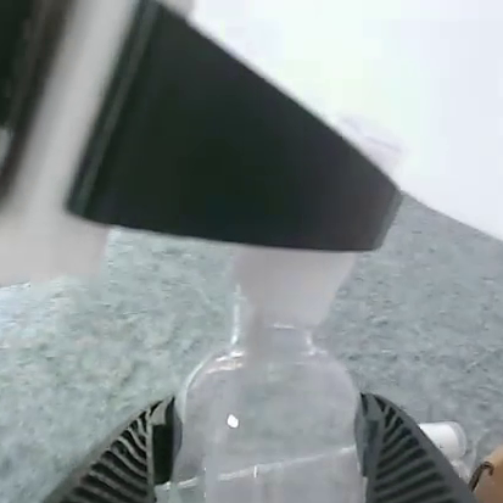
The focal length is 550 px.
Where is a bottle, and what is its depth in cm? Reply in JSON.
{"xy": [266, 496], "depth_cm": 12.0}
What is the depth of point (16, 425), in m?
0.257
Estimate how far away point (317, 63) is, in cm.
56.1
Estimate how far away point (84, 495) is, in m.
0.087
